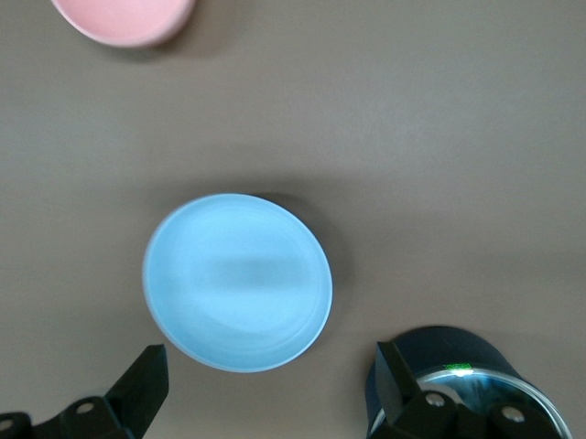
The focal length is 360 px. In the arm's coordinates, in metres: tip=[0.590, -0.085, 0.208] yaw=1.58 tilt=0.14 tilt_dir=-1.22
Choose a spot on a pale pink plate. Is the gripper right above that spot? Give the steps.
Pale pink plate: at (121, 23)
Where the gripper would land: (308, 246)
Gap right in the picture ≈ -0.180 m
Gap up in the picture ≈ 0.223 m
Picture right, in the arm's axes = (cos(yaw), sin(yaw)) = (cos(1.58), sin(1.58)) = (-0.009, 1.000)
Picture up, in the arm's axes = (-sin(yaw), cos(yaw)) = (-1.000, -0.009)
Move = gap right · picture right + gap up · picture up = -0.180 · (-0.009, 1.000) + 0.223 · (-1.000, -0.009) = (-0.221, -0.182) m
New position = tip + move = (0.590, -0.085) + (-0.221, -0.182) = (0.369, -0.267) m
Length of the move = √((-0.221)² + (-0.182)²) = 0.286 m
Lined up (within 0.02 m)? 0.286 ≥ 0.02, so no
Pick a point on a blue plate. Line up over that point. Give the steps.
Blue plate: at (236, 276)
Where the gripper would land: (308, 246)
Gap right in the picture ≈ -0.080 m
Gap up in the picture ≈ -0.037 m
Picture right, in the arm's axes = (cos(yaw), sin(yaw)) = (cos(1.58), sin(1.58)) = (-0.009, 1.000)
Picture up, in the arm's axes = (-sin(yaw), cos(yaw)) = (-1.000, -0.009)
Move = gap right · picture right + gap up · picture up = -0.080 · (-0.009, 1.000) + (-0.037) · (-1.000, -0.009) = (0.038, -0.080) m
New position = tip + move = (0.590, -0.085) + (0.038, -0.080) = (0.628, -0.165) m
Length of the move = √(0.038² + (-0.080)²) = 0.089 m
Already lined up (within 0.02 m)? 0.089 ≥ 0.02, so no
